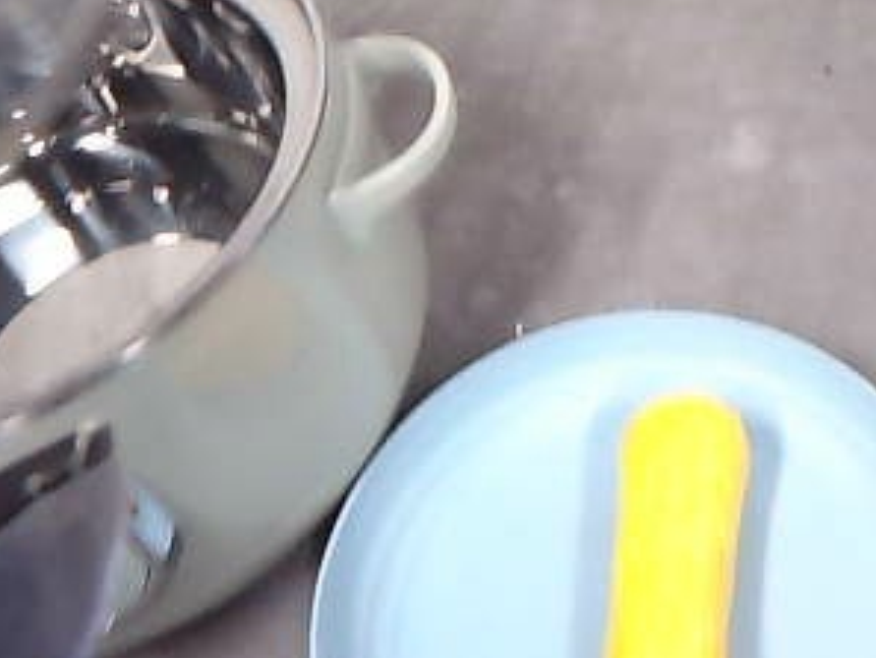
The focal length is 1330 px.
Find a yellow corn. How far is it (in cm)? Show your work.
Position in the image: (685, 444)
Opposite edges: (612, 607), (727, 616)
Size in pixels = √((727 - 612)² + (616 - 607)²) = 115 px
True size ≈ 3.3 cm
Depth = focal length × true size / size in pixels = 1330 × 3.3 / 115 = 38.2 cm
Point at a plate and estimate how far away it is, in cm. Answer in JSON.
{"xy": [464, 591], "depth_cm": 42.6}
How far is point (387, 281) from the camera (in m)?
0.43
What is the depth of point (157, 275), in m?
0.51
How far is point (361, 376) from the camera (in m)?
0.42
